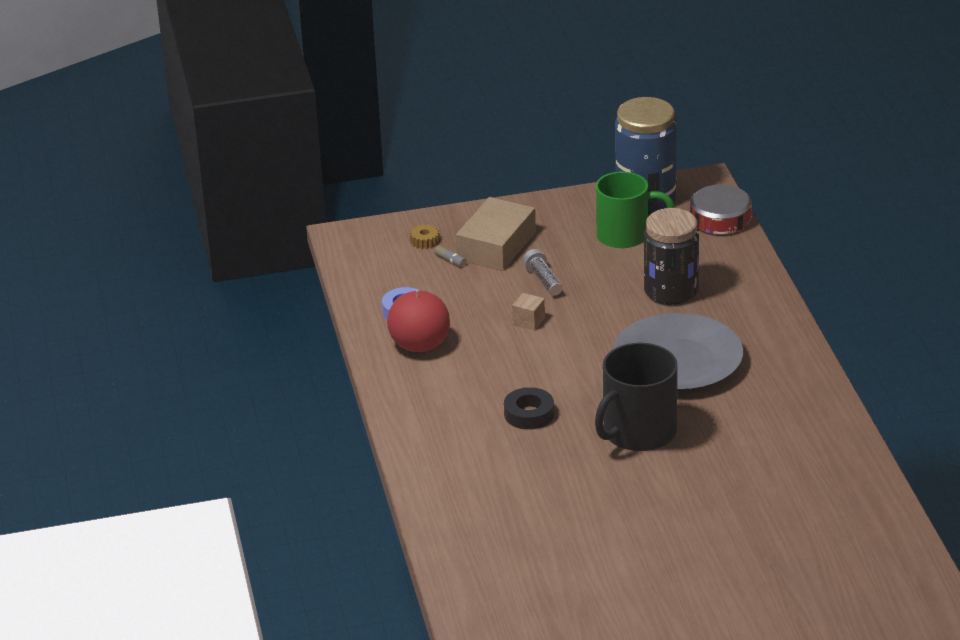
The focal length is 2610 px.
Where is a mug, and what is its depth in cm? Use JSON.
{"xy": [638, 397], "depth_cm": 317.4}
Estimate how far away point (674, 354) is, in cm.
337.8
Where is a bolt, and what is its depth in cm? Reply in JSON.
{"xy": [542, 270], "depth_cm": 351.2}
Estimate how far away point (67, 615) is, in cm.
236.1
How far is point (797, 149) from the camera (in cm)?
550.9
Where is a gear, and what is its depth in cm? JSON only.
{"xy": [424, 236], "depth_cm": 360.6}
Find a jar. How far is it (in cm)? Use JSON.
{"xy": [648, 145], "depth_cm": 359.0}
